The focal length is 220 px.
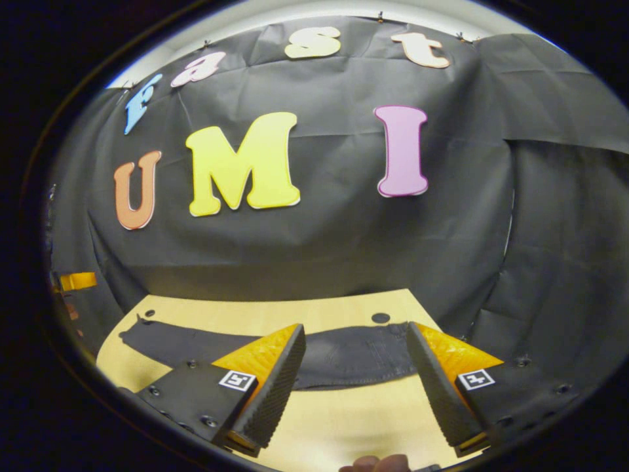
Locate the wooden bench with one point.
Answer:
(341, 419)

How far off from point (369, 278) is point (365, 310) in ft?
0.409

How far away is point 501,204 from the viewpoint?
52.1 centimetres

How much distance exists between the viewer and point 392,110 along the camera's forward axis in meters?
0.494

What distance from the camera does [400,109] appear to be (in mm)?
492

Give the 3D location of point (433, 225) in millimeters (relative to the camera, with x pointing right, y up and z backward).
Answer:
(377, 40, -592)

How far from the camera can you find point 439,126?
499 millimetres

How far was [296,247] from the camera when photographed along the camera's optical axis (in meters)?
0.607

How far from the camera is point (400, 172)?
539mm

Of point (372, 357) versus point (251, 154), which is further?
point (251, 154)

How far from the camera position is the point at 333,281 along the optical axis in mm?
658

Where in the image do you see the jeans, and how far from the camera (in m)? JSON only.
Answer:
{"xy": [341, 357], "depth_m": 0.403}

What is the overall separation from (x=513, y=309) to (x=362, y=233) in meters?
0.741

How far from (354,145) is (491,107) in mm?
621

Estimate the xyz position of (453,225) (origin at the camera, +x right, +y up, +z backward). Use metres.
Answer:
(0.458, 0.042, -0.584)

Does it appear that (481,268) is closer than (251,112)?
No

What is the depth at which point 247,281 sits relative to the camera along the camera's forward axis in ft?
2.143

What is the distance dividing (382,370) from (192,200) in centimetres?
72.4

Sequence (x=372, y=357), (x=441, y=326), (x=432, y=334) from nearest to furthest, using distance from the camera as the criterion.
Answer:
(x=432, y=334) → (x=372, y=357) → (x=441, y=326)
